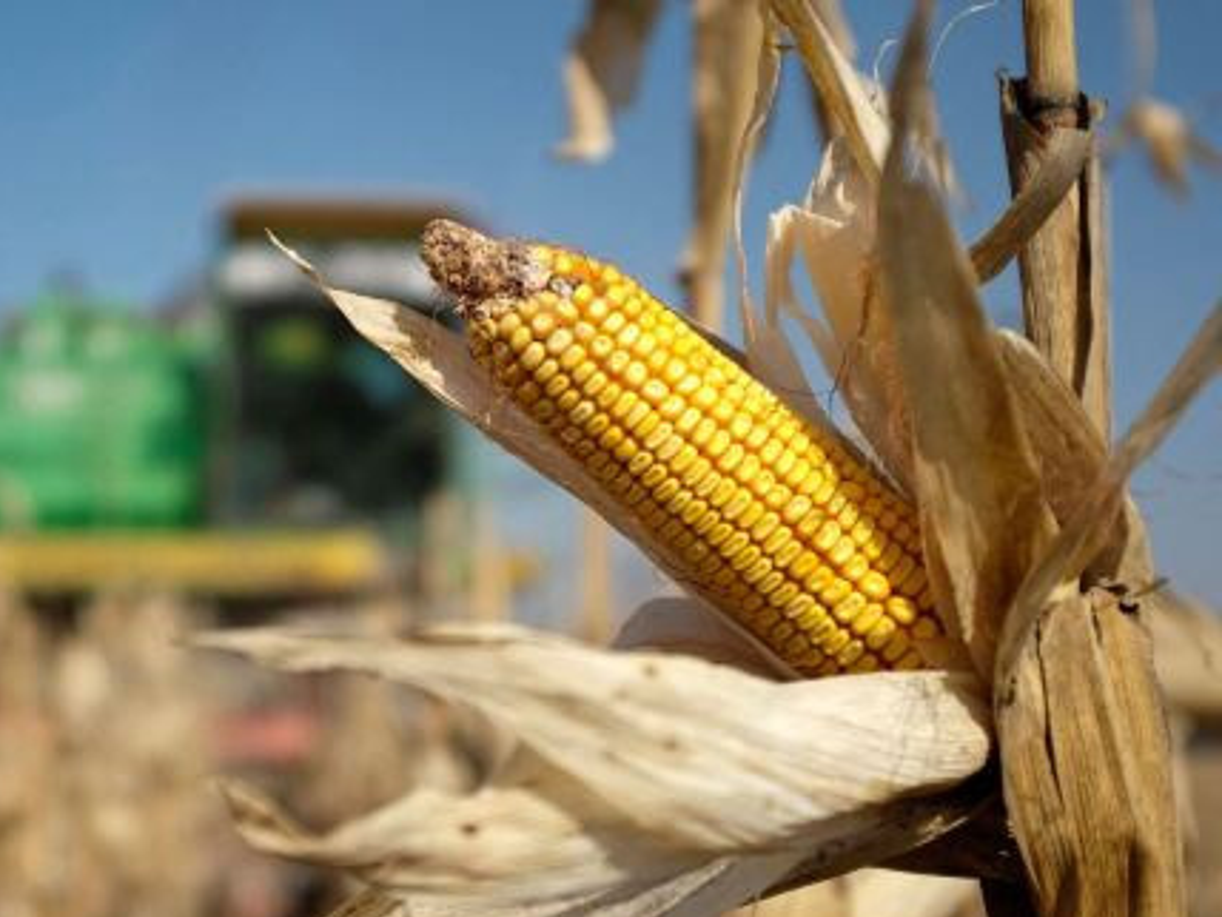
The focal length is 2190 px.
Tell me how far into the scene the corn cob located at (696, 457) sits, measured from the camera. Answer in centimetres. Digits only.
54.4
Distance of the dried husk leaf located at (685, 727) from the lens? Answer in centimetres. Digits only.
51.4
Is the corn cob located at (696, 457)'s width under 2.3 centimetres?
no
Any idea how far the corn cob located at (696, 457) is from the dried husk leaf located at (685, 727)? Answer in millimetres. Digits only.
72
